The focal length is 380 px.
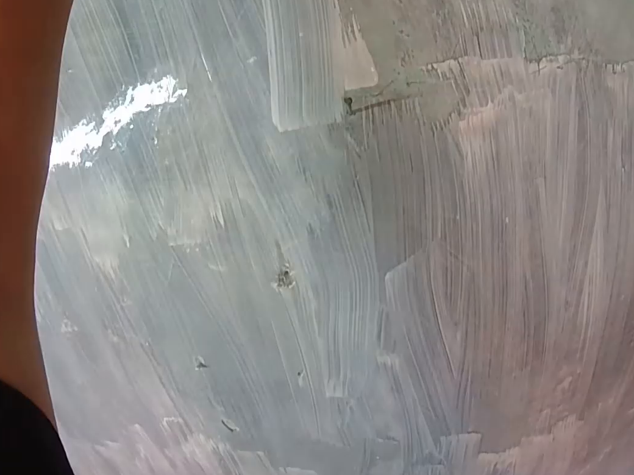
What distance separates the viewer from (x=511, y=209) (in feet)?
1.155

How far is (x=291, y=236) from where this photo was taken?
1.292 feet

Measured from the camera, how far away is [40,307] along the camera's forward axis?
1.620 feet

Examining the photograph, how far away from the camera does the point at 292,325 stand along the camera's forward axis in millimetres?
434

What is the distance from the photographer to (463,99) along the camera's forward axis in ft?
1.054

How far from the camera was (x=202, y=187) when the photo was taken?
15.22 inches

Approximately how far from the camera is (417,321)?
41.1 centimetres

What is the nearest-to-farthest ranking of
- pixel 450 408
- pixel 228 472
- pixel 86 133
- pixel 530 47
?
1. pixel 530 47
2. pixel 86 133
3. pixel 450 408
4. pixel 228 472

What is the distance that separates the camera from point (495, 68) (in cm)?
30.4

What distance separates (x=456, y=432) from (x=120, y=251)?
0.532 metres

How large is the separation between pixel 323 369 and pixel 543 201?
0.324 m

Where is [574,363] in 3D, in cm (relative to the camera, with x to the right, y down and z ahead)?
(36.7, 17.6, 41.3)

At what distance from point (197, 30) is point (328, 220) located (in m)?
0.240

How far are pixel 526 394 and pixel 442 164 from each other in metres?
0.349

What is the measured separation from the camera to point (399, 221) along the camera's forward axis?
1.221ft

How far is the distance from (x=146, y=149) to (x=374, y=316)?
1.040 feet

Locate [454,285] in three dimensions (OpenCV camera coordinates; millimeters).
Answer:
(152, 53, 390)

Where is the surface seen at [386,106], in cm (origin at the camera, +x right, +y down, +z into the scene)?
(6.7, -12.1, 33.4)

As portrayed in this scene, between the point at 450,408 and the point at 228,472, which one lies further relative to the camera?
the point at 228,472

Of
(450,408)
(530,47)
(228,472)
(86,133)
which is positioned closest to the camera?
(530,47)

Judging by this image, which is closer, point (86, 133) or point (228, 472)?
point (86, 133)

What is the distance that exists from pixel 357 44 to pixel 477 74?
0.118m

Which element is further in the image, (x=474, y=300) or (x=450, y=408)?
(x=450, y=408)
